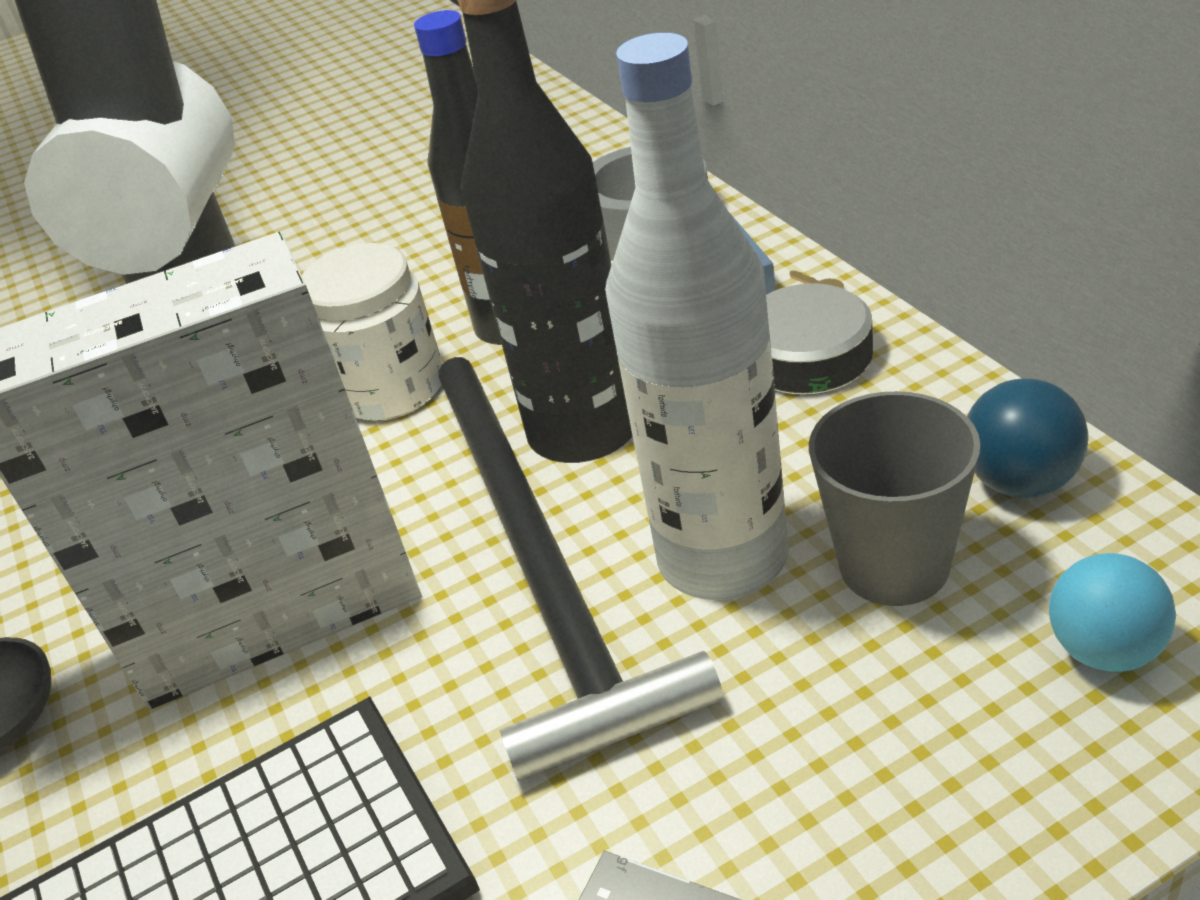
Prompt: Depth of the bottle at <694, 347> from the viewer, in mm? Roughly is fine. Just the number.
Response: 572

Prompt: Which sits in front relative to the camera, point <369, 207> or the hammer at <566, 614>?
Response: hammer at <566, 614>

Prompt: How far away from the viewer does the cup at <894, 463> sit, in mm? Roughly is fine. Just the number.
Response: 676

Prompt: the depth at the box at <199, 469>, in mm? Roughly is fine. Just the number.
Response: 615

